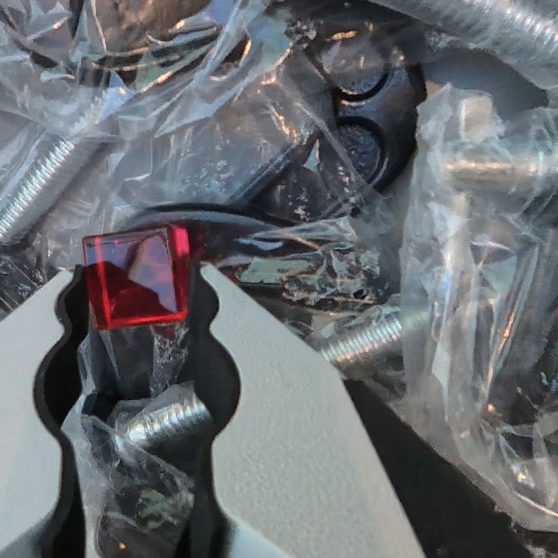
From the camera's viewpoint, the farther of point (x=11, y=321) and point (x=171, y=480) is point (x=171, y=480).
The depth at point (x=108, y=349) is 17 cm.
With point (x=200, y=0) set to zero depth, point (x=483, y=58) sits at 3 cm.
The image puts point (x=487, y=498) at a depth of 14 cm.
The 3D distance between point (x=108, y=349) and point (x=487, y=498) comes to 11 cm.
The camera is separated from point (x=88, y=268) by 13 cm.
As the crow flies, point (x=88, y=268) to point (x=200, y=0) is 7 cm.
